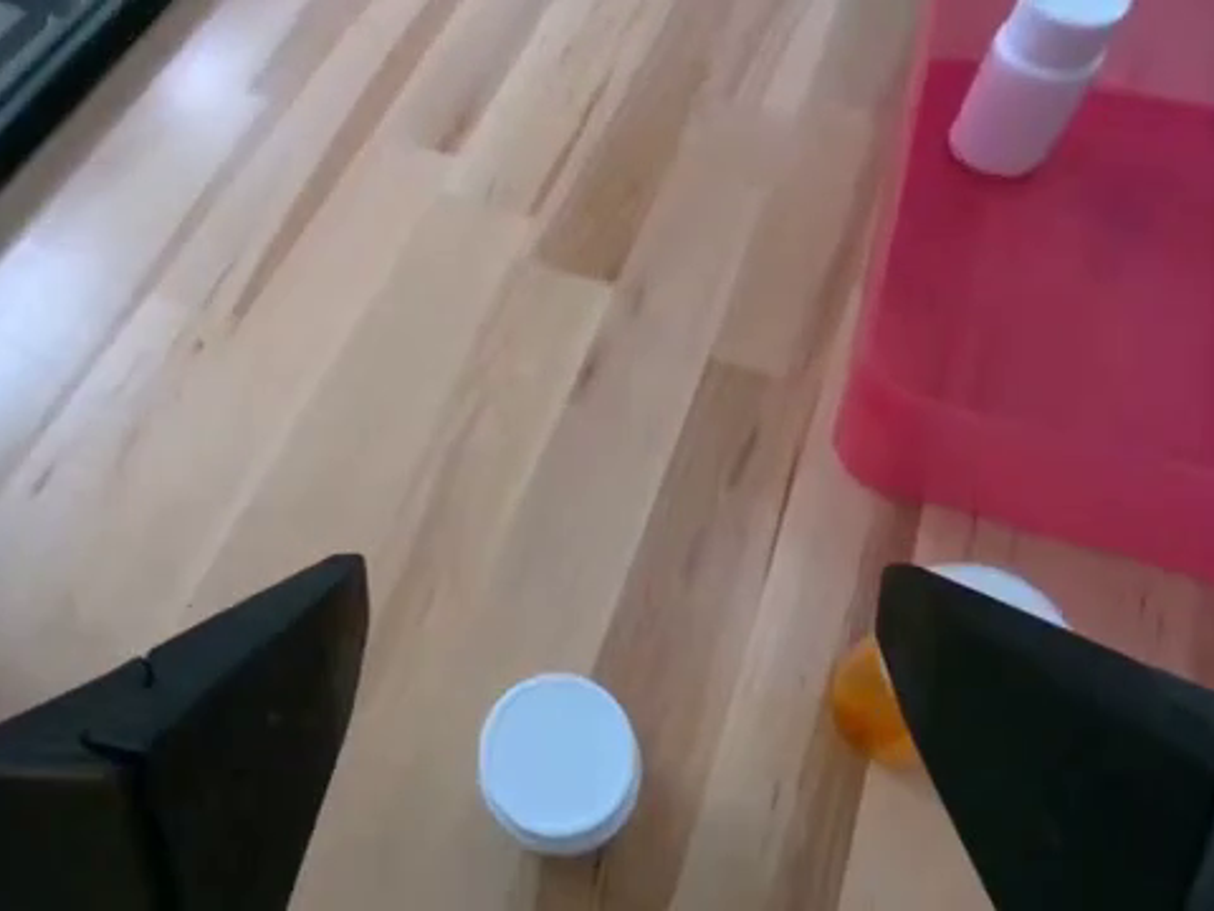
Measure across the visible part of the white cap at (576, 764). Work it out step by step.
Real span ≈ 3.6 cm
Edge pixels: (479, 764), (641, 764)
Span in pixels = 641 − 479 = 162 px
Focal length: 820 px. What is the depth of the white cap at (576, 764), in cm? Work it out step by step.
Depth = focal length × real span / span in pixels = 820 × 3.6 / 162 = 18.2 cm
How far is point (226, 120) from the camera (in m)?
0.381
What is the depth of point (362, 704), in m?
0.263
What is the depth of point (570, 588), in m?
0.278
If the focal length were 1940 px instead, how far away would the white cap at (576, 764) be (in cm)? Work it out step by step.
Depth = focal length × real span / span in pixels = 1940 × 3.6 / 162 = 43.1 cm
